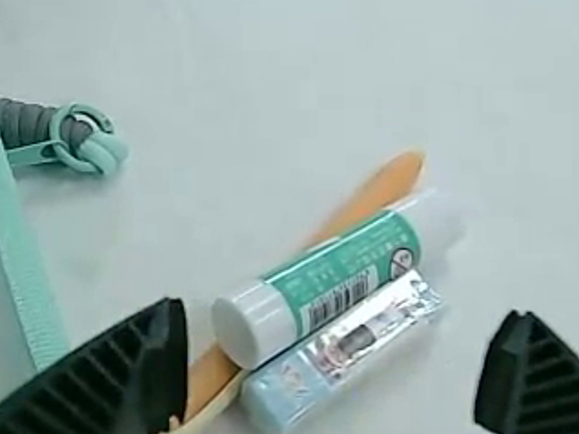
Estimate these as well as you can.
Q1. Length of the straight line joining the point at (x=124, y=309) and the glue stick at (x=328, y=276)?
A1. roughly 0.061 metres

Q2. Measured from the camera, is the point at (x=355, y=414) farther than the point at (x=221, y=75)? (yes/no)
A2. no

Q3. What's the depth to the glue stick at (x=328, y=276)?
A3. About 0.215 metres.

Q4. Need to know the nearer one: the point at (x=385, y=2) or the point at (x=142, y=139).
A4. Pretty sure it's the point at (x=142, y=139).

